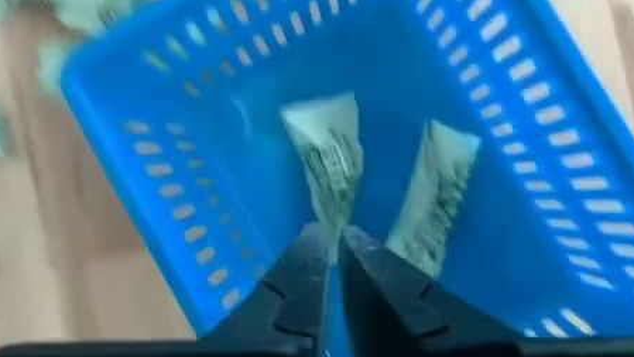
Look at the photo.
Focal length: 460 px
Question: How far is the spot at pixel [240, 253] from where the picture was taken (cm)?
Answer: 15.6 centimetres.

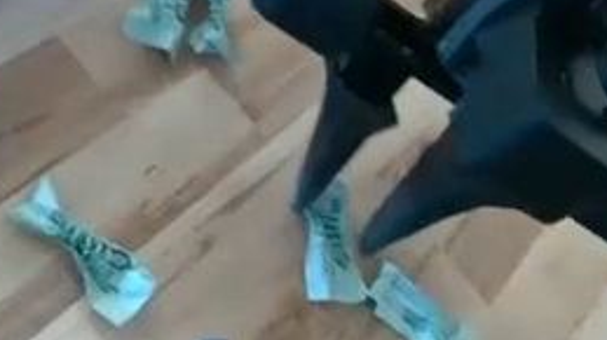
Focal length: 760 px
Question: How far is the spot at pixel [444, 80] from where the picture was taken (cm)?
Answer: 29.8 centimetres.

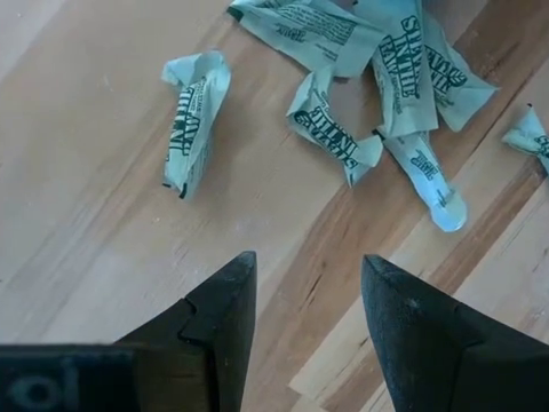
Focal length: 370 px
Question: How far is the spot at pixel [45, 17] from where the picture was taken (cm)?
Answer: 14.2 centimetres.

